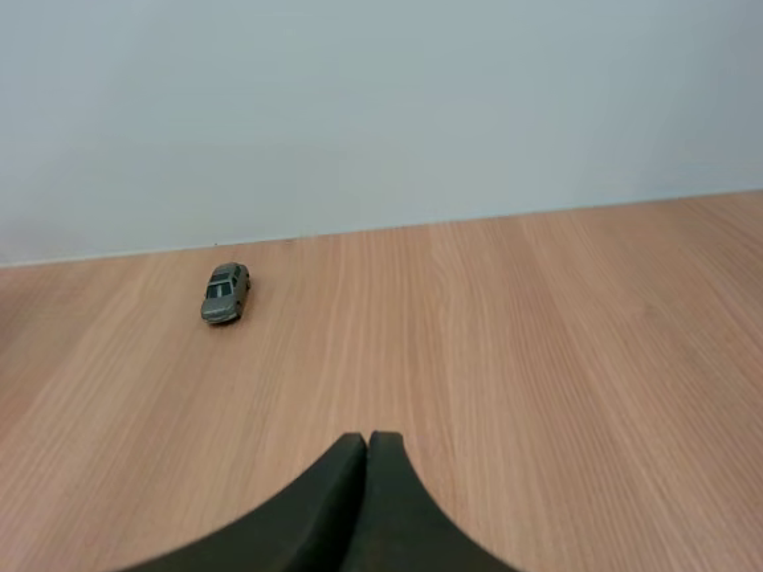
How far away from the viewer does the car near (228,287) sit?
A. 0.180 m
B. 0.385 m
B
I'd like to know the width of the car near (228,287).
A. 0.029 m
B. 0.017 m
A
